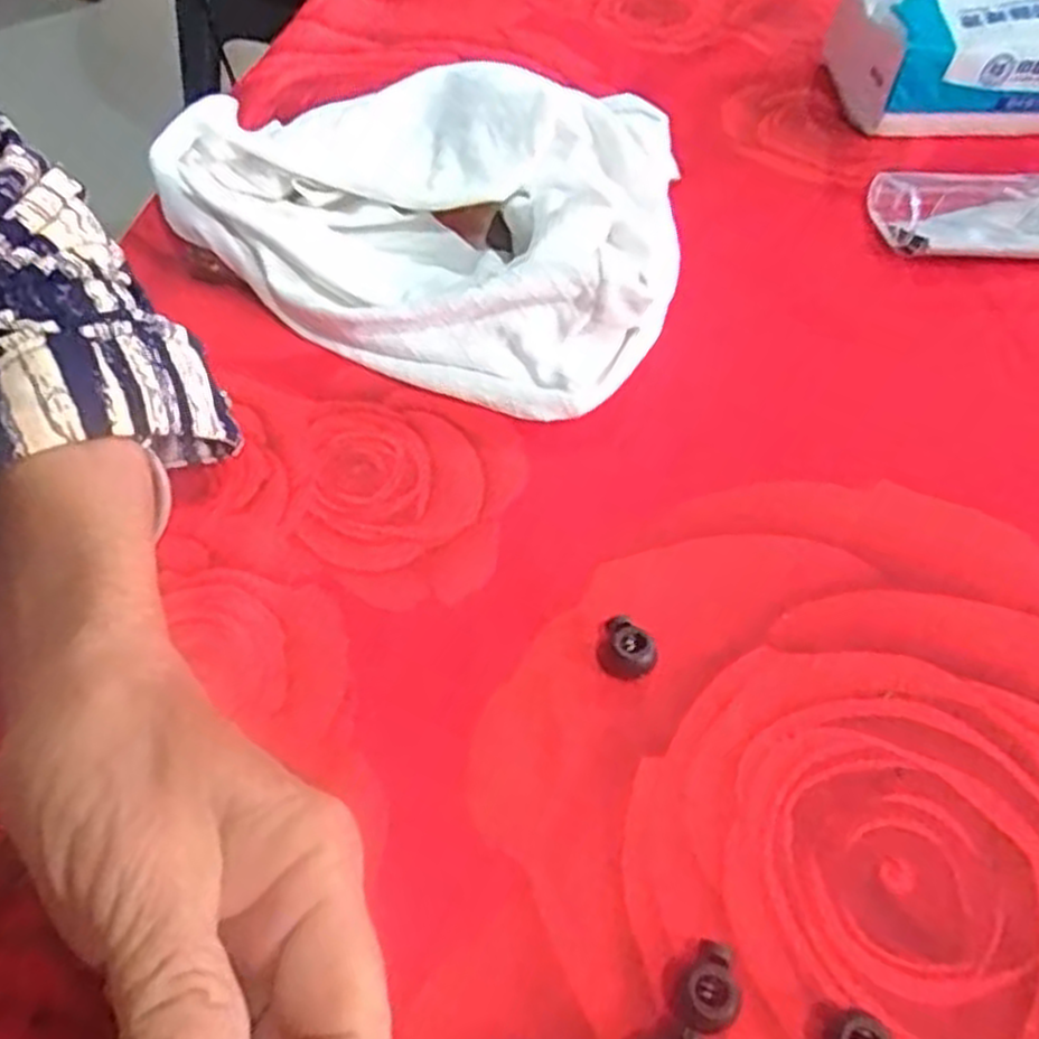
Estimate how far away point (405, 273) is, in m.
0.332
